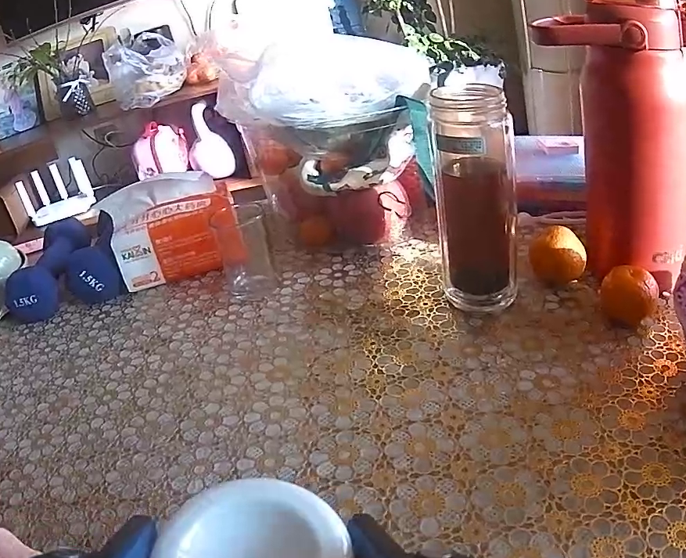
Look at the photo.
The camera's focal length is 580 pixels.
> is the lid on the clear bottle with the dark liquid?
No, the bottle's top is open with no lid on it.
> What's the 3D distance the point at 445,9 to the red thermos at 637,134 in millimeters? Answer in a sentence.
The estimated distance from the red thermos at 637,134 to the point at 445,9 is 1507 mm.
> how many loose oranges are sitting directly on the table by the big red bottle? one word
Two
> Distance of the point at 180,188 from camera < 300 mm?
Nope.
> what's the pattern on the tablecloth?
lacy flowers and circles
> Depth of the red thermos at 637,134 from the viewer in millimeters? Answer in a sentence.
The z-distance from the camera to the red thermos at 637,134 is 402 mm.
